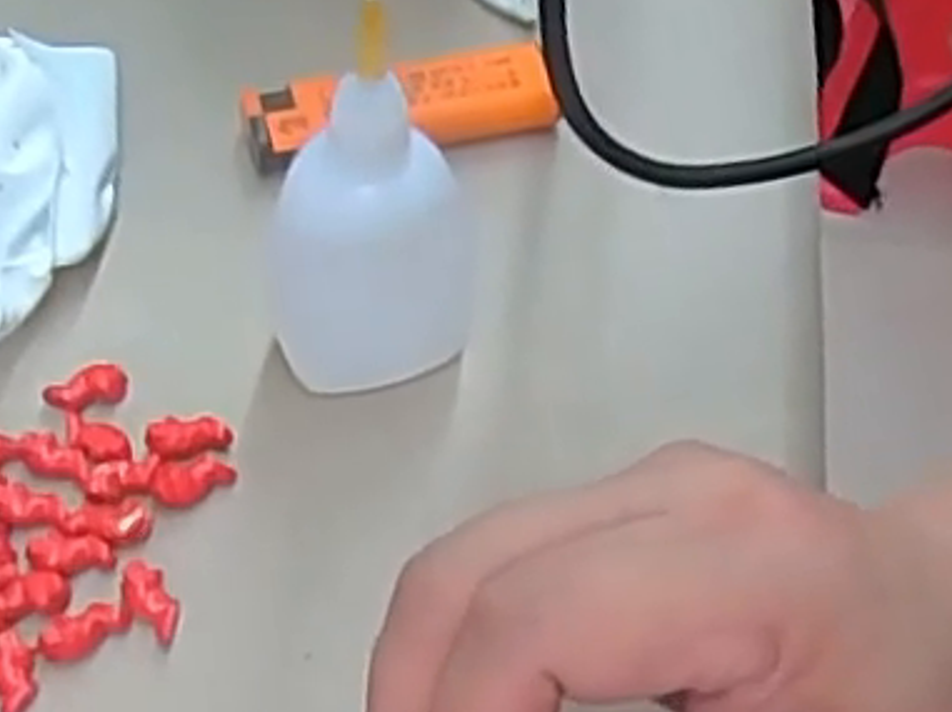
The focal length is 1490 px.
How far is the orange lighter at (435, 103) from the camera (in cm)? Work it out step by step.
Edges: (245, 136), (549, 84)
Real size ≈ 8.0 cm
Size in the image = √((549 − 245)² + (136 − 84)²) = 308 px
Distance = focal length × real size / size in the image = 1490 × 8.0 / 308 = 38.7 cm
